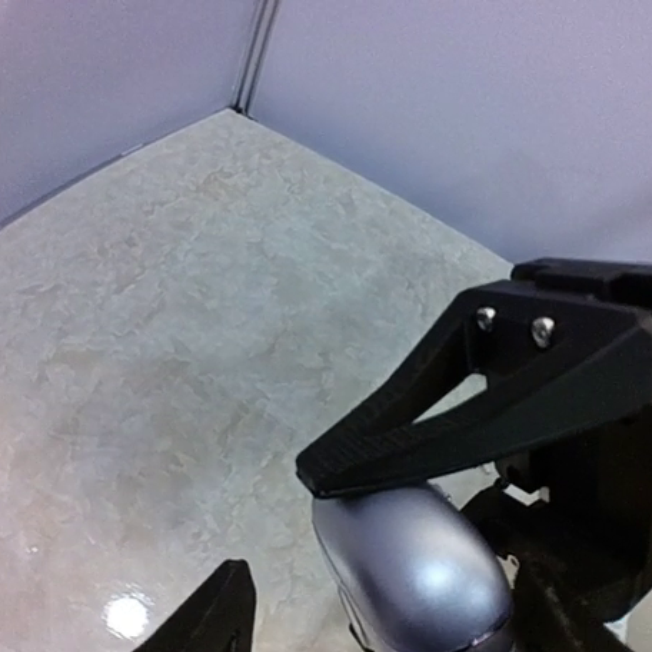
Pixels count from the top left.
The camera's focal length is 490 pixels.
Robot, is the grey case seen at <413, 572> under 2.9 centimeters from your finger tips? yes
